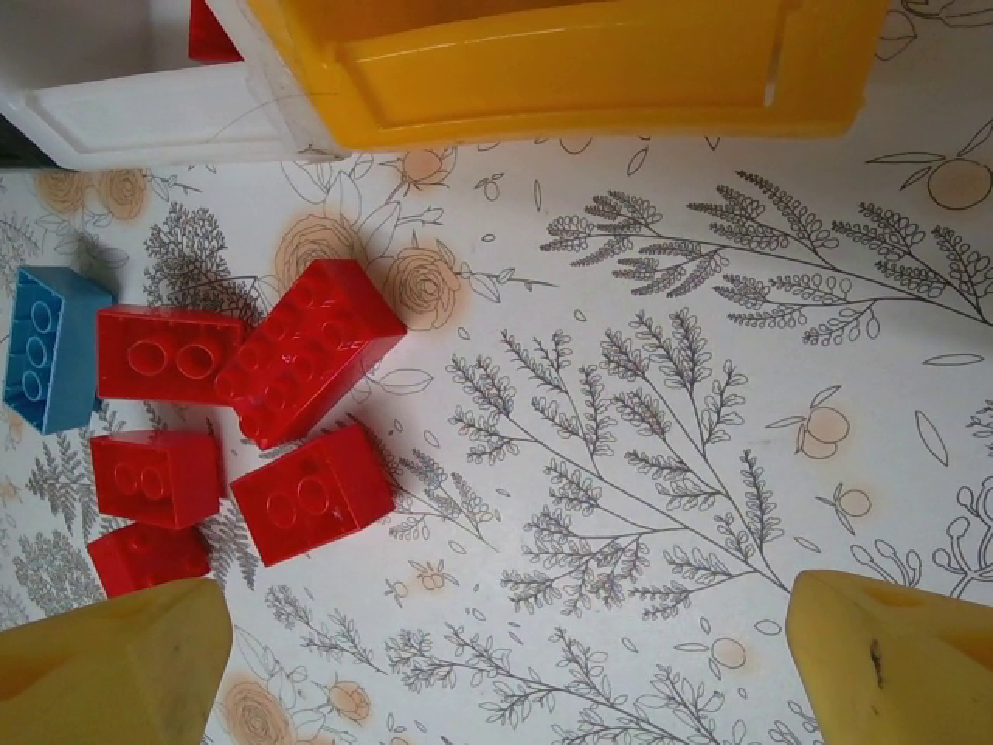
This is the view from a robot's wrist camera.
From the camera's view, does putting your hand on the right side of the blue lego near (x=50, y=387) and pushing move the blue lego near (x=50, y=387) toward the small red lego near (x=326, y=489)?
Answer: No
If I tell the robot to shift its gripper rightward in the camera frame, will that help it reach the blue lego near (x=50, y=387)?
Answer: No
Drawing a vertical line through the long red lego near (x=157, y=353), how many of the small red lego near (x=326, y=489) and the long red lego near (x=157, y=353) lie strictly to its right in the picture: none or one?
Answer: One
